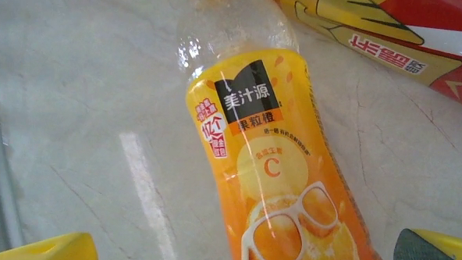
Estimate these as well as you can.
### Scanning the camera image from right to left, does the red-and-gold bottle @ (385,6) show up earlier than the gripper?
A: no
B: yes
B: yes

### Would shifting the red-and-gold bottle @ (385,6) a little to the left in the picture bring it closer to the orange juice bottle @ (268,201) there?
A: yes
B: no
A: yes

